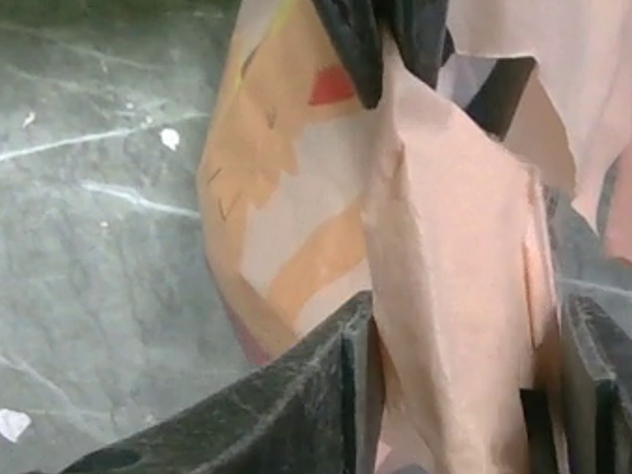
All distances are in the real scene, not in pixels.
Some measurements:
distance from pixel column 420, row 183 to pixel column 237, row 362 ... 17.1 cm.
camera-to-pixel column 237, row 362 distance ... 29.2 cm.
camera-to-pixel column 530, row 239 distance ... 13.9 cm.
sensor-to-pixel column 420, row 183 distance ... 13.4 cm.
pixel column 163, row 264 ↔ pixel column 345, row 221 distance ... 13.6 cm.
